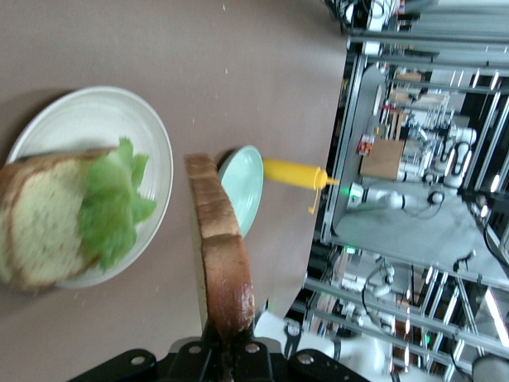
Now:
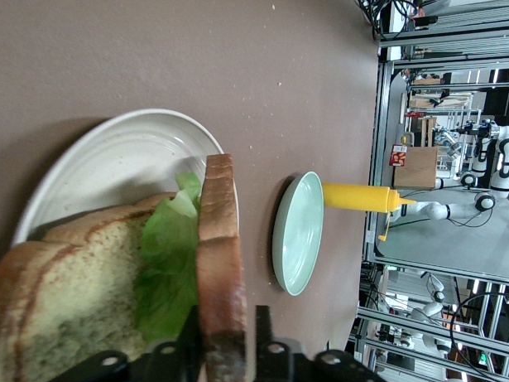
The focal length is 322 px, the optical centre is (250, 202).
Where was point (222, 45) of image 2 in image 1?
[171, 39]
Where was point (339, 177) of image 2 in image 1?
[290, 157]
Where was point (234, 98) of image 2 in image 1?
[180, 80]
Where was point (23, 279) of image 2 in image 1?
[13, 182]
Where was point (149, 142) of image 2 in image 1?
[103, 109]
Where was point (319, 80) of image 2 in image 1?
[271, 69]
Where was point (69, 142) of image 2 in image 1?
[45, 104]
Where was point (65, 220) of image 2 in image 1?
[39, 154]
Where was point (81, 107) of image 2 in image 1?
[54, 80]
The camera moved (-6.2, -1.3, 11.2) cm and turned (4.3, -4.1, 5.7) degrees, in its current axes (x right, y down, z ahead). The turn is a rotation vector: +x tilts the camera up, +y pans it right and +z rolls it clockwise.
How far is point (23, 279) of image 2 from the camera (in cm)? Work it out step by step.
Same point in image 1: (13, 182)
Lens distortion: small
With the camera's turn undone = (13, 182) rotated by (-4.3, 4.1, -5.7) degrees = (47, 228)
Shift in y = 228 − 279 = -51 px
Pixels from centre = 228 − 202 = 26 px
Depth = (focal length × move down − pixels from centre × move ahead) ÷ shift = (322 × (-1.3) − 26 × 11.2) ÷ (-51) = (-418.6 − 291.2) ÷ (-51) = -709.8 ÷ (-51) = 13.9 cm
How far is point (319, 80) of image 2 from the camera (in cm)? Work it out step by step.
Same point in image 1: (271, 69)
Lens distortion: small
With the camera's turn undone = (271, 69) rotated by (-4.3, 4.1, -5.7) degrees = (281, 93)
Shift in x = 281 − 319 = -38 px
Pixels from centre = 281 − 250 = 31 px
Depth = (focal length × move right − pixels from centre × move ahead) ÷ shift = (322 × (-6.2) − 31 × 11.2) ÷ (-38) = (-1996.4 − 347.2) ÷ (-38) = -2343.6 ÷ (-38) = 61.7 cm
